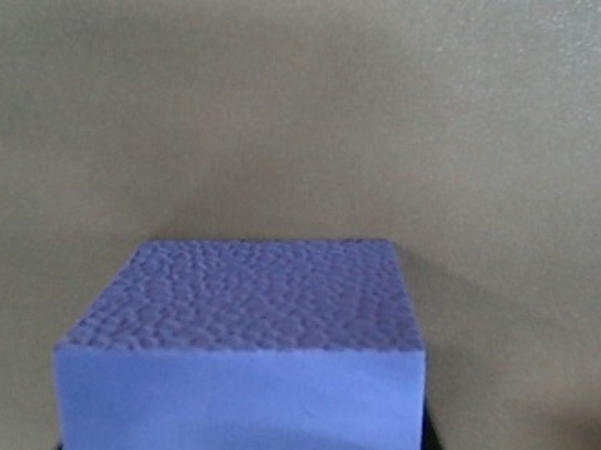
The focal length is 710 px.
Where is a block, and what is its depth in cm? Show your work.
Location: (239, 383)
Endpoints: (61, 421), (421, 421)
Apparent size = 421 - 61 = 360 px
Physical size: about 5.9 cm
Depth = focal length * physical size / apparent size = 710 * 5.9 / 360 = 11.6 cm
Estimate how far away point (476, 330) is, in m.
0.170
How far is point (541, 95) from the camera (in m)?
0.158
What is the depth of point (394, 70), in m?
0.159
